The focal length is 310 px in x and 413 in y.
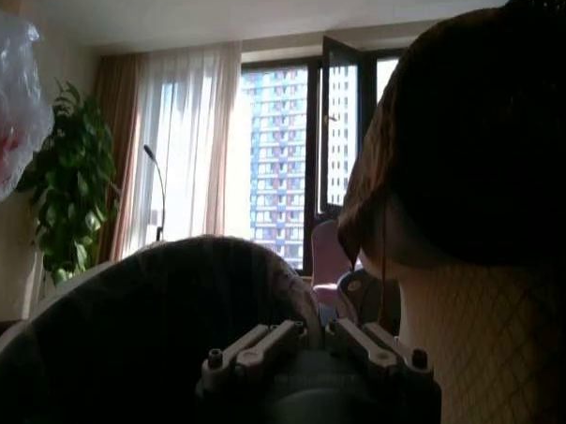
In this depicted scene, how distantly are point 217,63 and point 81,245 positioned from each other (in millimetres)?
1870

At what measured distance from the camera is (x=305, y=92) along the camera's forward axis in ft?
10.767

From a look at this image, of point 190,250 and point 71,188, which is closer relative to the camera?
point 190,250

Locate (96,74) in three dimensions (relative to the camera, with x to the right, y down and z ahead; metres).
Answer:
(-2.101, -1.161, 3.457)

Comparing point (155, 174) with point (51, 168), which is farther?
point (155, 174)

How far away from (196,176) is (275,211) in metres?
0.858

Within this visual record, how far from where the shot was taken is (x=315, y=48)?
3.130 meters

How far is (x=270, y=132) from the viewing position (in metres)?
3.280

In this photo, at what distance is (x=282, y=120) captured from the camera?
3.283 meters

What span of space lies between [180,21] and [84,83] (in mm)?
1255

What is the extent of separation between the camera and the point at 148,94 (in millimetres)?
3442

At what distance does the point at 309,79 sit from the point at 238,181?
3.700 feet

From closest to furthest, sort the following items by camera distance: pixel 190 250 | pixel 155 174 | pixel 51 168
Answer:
pixel 190 250 → pixel 51 168 → pixel 155 174

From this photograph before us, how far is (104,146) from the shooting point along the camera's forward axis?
278.7cm

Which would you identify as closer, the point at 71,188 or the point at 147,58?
the point at 71,188

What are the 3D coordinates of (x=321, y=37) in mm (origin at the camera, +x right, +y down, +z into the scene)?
(385, -1296, 3017)

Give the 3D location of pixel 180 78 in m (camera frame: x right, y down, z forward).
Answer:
(-1.140, -1.115, 3.404)

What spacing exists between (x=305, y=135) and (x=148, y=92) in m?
1.801

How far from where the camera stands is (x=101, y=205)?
2.690 meters

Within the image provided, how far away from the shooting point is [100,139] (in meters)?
2.708

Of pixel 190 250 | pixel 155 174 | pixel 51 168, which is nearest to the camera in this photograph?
pixel 190 250

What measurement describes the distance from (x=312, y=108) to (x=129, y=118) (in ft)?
6.484

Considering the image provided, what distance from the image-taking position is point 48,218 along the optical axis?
240.5cm
